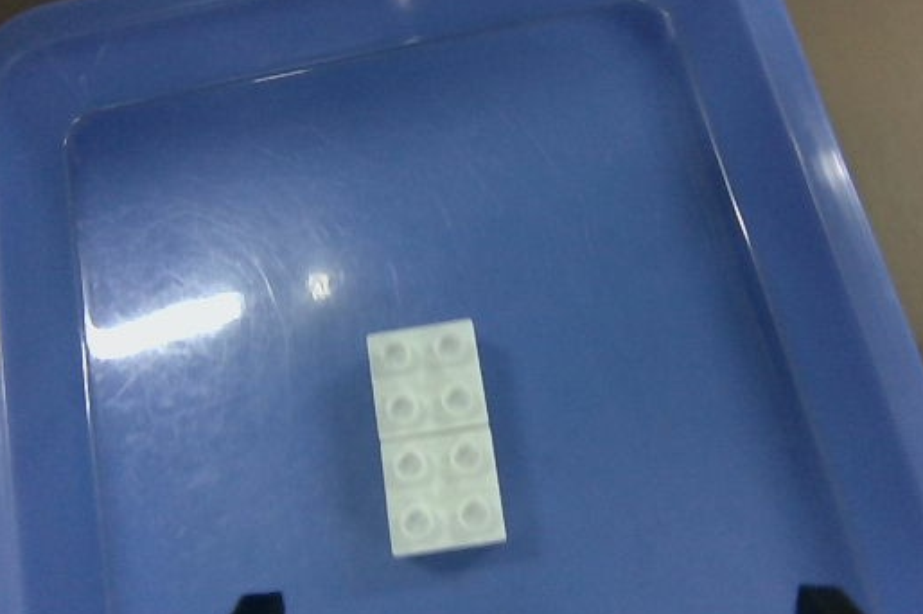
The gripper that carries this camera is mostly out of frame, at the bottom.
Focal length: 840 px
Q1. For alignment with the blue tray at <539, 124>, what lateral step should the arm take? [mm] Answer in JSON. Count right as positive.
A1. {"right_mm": 10}

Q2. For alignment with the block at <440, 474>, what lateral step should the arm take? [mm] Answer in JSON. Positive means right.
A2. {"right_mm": -21}

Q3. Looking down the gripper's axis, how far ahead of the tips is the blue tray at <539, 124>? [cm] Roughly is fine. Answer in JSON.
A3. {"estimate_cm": 14}

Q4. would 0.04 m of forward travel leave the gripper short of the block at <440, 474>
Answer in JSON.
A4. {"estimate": true}

